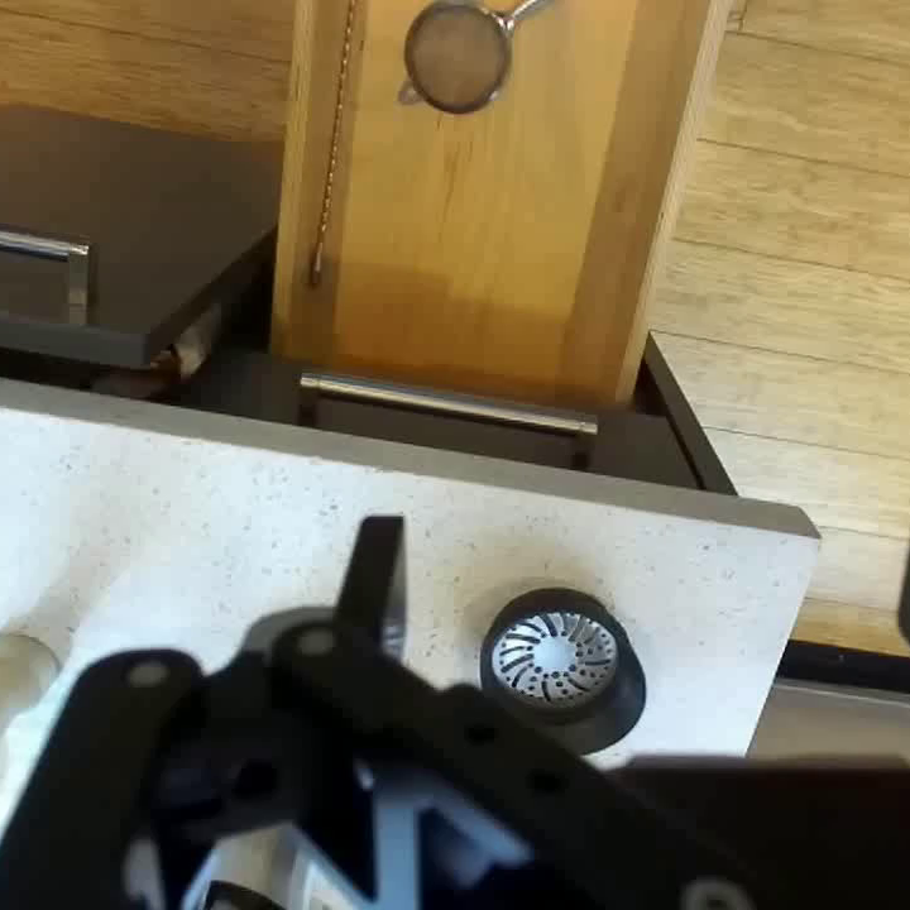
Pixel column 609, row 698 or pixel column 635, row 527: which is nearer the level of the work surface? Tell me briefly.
Of pixel column 609, row 698 and pixel column 635, row 527, pixel column 635, row 527 is lower.

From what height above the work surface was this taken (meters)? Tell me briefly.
The lens's height over the work surface is 0.419 metres.

